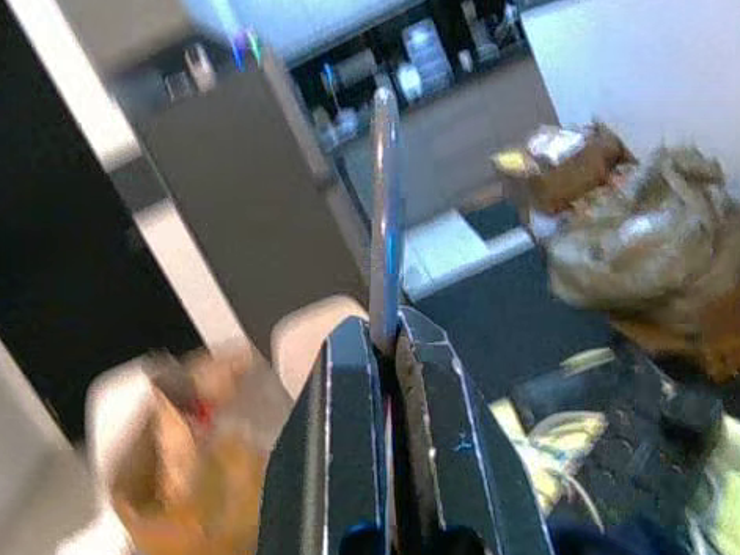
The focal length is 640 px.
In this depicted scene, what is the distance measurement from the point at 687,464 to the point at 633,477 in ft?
0.15

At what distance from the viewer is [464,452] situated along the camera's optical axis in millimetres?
75

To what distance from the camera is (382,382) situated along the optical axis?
0.308 feet

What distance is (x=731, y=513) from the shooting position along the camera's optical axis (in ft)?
1.85

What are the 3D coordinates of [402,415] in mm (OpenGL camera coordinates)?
(4, -18, -87)

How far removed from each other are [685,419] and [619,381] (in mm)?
165

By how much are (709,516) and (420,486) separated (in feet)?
1.96

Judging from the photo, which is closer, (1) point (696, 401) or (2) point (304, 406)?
(2) point (304, 406)

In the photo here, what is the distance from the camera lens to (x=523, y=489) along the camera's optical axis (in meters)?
0.07

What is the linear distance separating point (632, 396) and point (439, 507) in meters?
0.63

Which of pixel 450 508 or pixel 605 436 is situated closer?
pixel 450 508

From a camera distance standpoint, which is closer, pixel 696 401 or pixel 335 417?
pixel 335 417

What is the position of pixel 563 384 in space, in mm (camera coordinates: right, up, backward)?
(229, -126, -779)

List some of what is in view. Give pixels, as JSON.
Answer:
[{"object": "hanger", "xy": [382, 208]}]

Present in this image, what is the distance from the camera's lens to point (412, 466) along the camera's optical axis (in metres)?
0.08

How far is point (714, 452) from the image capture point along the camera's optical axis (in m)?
0.60

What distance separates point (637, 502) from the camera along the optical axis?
0.55 meters

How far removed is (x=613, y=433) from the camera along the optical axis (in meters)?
0.60
